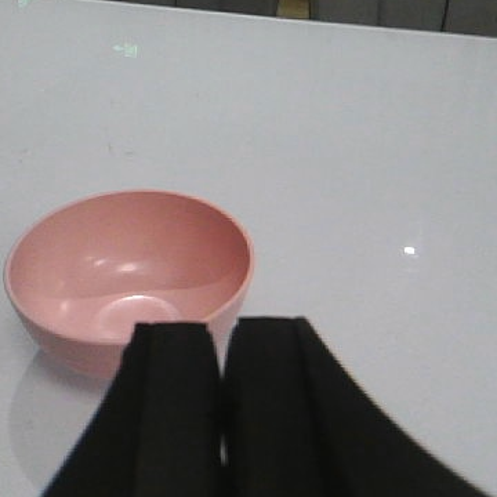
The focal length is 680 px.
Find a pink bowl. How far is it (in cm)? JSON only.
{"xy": [116, 260], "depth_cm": 42.3}
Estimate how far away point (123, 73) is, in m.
0.734
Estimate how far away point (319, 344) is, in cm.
10.3
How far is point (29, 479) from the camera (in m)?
0.321
